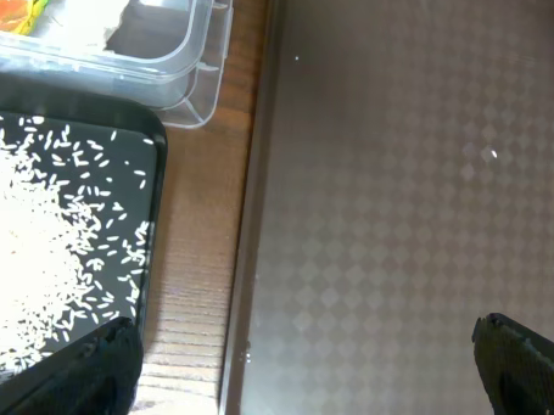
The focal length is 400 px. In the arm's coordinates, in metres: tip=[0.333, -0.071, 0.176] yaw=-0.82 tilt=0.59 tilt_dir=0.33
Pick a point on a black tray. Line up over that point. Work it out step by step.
Black tray: at (16, 99)
Spot straight below the gripper: (231, 265)
Error right in the picture ≈ -0.133 m
Error up in the picture ≈ 0.101 m
Picture right, in the arm's axes = (cos(yaw), sin(yaw)) = (cos(-0.82), sin(-0.82)) = (0.682, -0.731)
Picture up, in the arm's axes = (-sin(yaw), cos(yaw)) = (0.731, 0.682)
Move = error right × picture right + error up × picture up = -0.133 × (0.682, -0.731) + 0.101 × (0.731, 0.682) = (-0.017, 0.166) m
Target = tip + move = (0.333, -0.071) + (-0.017, 0.166) = (0.316, 0.095) m
Length of the move = √((-0.017)² + 0.166²) = 0.167 m
Already lined up (within 0.02 m)? 0.167 ≥ 0.02, so no
